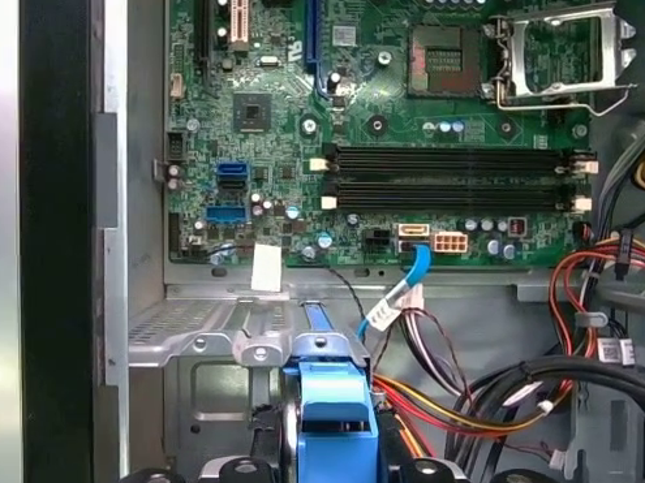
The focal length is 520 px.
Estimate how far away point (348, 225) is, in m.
0.30
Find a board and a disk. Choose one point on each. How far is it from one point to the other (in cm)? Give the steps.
Board: pixel (400, 117), depth ≈ 29.8 cm
Disk: pixel (338, 444), depth ≈ 13.2 cm
Gap across the image ≈ 13.3 cm
Depth gap = 29.8 - 13.2 = 16.6 cm
Straight-line distance = √(gap across the image² + depth gap²) = √(13.3² + 16.6²) = 21.3 cm
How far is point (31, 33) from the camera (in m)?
0.14
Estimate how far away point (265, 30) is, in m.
0.29
